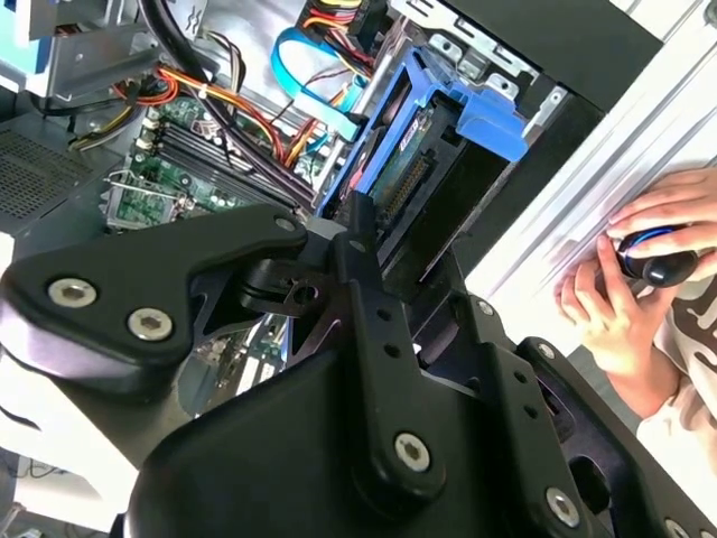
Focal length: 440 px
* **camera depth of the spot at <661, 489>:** 84 mm.
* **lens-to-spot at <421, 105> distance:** 133 mm.
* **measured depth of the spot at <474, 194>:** 129 mm.
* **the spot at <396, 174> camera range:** 137 mm.
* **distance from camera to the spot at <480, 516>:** 67 mm.
